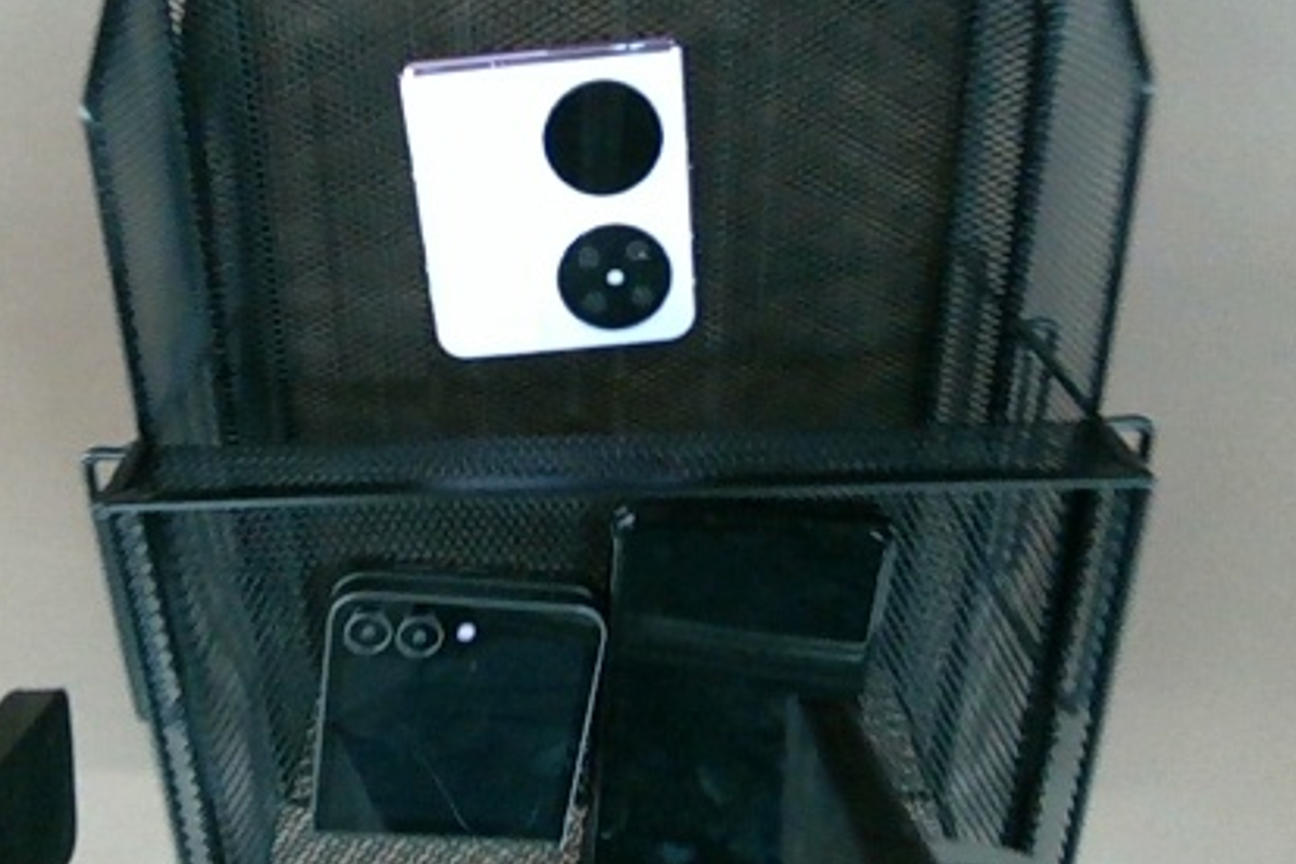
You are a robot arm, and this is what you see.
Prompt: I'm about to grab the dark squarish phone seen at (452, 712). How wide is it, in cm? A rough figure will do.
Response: Looks like 7 cm.

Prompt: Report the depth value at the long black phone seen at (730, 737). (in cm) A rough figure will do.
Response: Estimated at 33 cm.

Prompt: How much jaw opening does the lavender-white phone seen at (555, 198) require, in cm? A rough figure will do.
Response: About 7 cm.

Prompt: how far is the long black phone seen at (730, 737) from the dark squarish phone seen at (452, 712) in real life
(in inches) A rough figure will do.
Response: Straight line: 3 in.

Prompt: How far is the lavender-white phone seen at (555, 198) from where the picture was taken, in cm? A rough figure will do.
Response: Looks like 32 cm.

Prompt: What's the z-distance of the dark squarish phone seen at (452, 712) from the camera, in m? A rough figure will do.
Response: The dark squarish phone seen at (452, 712) sits about 0.32 m away.

